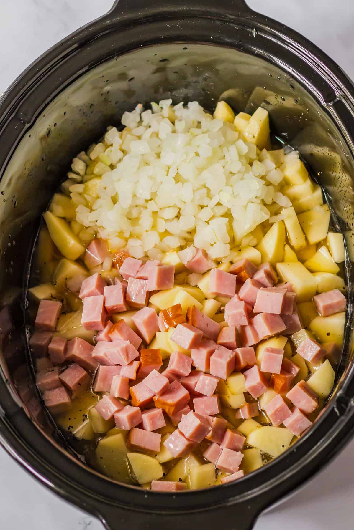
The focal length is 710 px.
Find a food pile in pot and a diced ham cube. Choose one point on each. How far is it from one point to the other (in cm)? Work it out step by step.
Food pile in pot: at (188, 299), depth ≈ 42.4 cm
Diced ham cube: at (222, 362), depth ≈ 40.3 cm
Gap across the image ≈ 4.0 cm
Depth gap = 42.4 - 40.3 = 2.1 cm
Straight-line distance = √(gap across the image² + depth gap²) = √(4.0² + 2.1²) = 4.5 cm
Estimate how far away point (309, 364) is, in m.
0.422
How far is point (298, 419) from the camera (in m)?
0.397
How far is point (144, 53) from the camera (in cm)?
42.8
